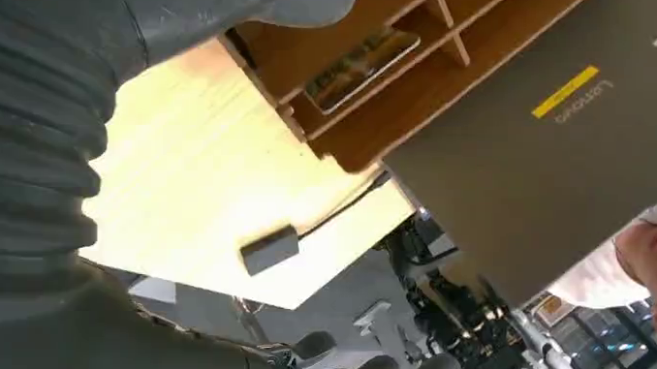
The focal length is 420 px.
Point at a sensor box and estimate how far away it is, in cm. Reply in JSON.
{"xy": [269, 248], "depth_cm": 49.6}
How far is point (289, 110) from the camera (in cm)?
22.7
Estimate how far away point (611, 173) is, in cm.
34.7
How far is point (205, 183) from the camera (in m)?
0.391
